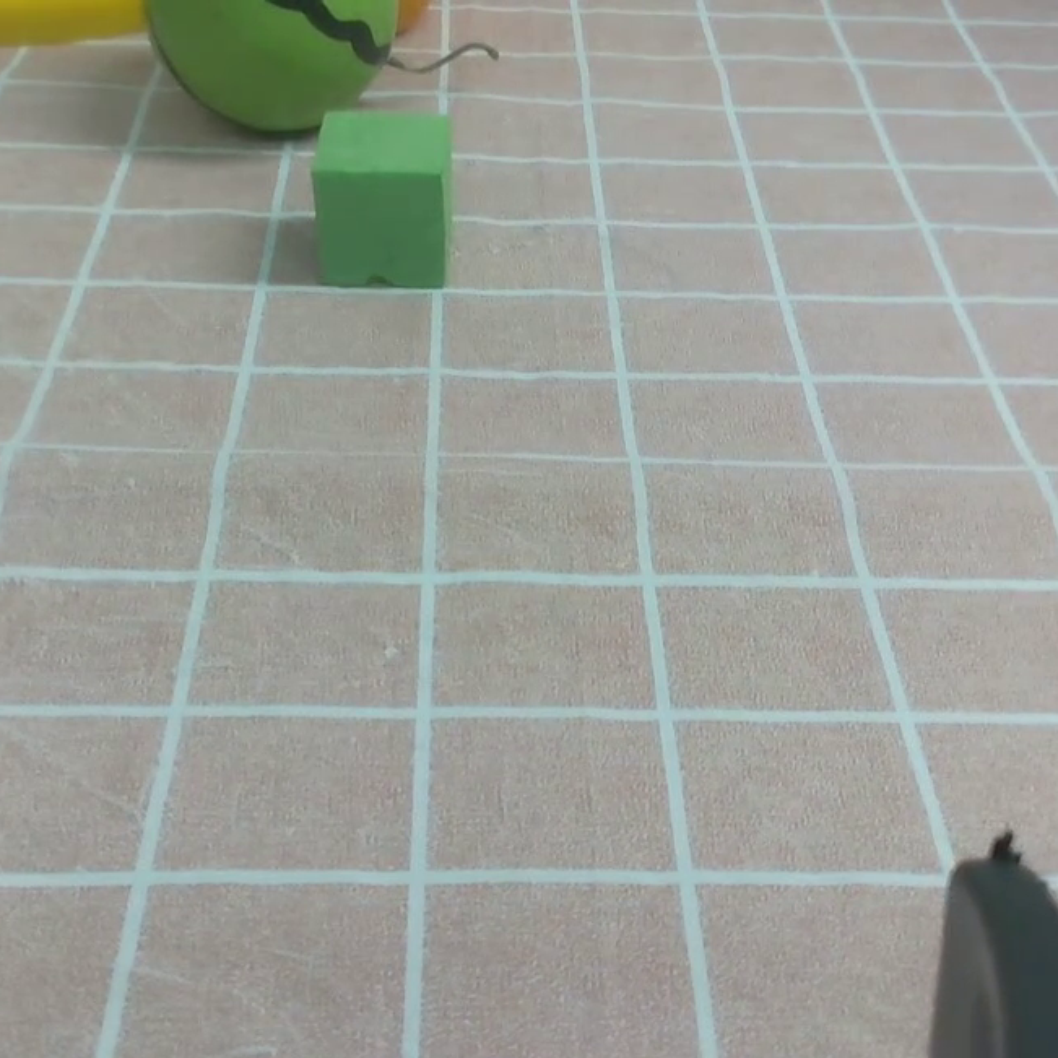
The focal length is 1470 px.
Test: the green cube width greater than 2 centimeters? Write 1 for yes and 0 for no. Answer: 1
